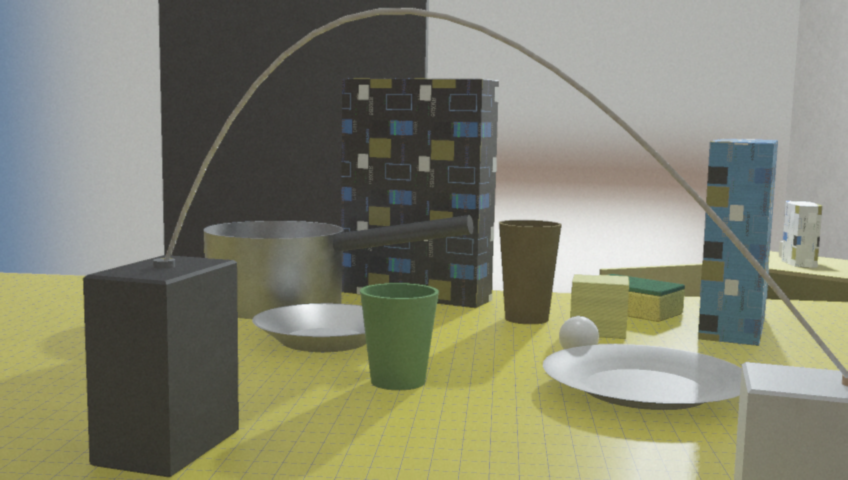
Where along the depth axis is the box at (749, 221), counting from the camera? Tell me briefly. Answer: Around 935 mm.
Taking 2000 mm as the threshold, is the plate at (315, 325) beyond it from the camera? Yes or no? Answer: no
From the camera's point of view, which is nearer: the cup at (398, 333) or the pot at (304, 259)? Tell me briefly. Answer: Looks like the cup.
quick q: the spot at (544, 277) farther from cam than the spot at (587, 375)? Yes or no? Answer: yes
